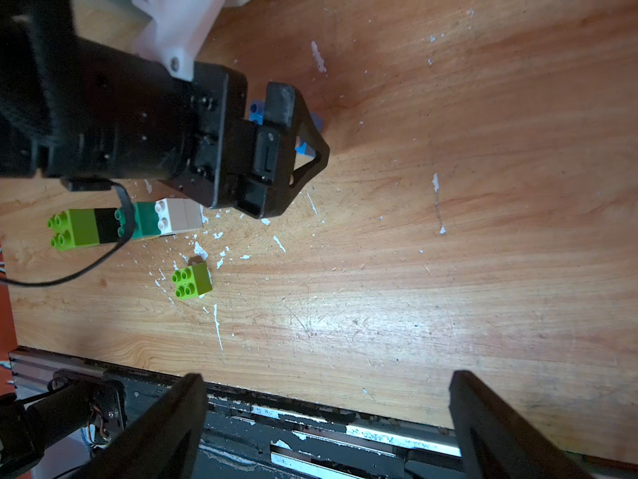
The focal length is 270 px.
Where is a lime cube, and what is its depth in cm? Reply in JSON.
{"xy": [193, 280], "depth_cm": 29.1}
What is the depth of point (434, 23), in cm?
19.2
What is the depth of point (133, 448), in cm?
6.5
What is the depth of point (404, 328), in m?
0.221
